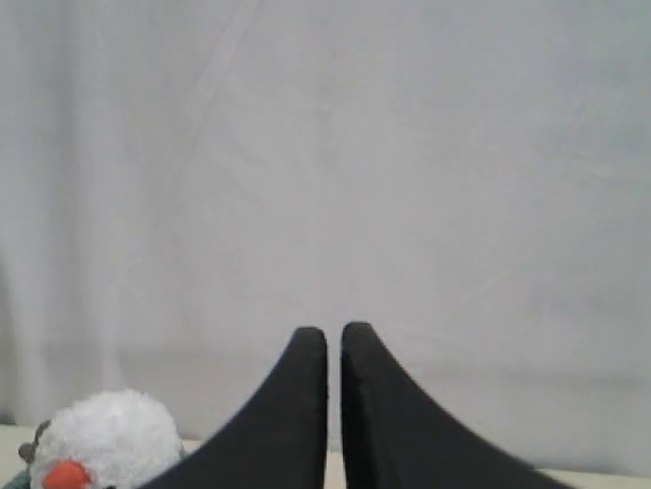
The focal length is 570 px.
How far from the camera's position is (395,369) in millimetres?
96

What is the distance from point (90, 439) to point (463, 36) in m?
0.561

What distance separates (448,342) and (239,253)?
0.288m

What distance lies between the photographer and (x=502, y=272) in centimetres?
70.0

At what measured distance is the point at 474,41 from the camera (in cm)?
66.2

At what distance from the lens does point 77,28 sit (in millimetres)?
710

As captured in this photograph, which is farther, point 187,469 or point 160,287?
point 160,287

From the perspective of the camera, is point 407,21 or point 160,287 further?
point 160,287

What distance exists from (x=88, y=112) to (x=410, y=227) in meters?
0.434

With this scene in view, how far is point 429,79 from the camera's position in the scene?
67.4 cm

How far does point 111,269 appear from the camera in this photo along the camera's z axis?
0.755 meters

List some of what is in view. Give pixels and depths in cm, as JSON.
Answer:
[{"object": "snowman", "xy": [97, 452], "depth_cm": 39.8}]

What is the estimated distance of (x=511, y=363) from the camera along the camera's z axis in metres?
0.717

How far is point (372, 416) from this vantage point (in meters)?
0.080

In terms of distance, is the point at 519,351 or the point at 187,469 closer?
the point at 187,469

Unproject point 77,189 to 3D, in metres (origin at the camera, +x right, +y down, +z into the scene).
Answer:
(-0.325, -0.072, 0.742)

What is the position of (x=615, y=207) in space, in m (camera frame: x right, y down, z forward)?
(0.334, -0.042, 0.673)

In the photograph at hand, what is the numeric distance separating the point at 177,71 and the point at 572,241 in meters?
0.520
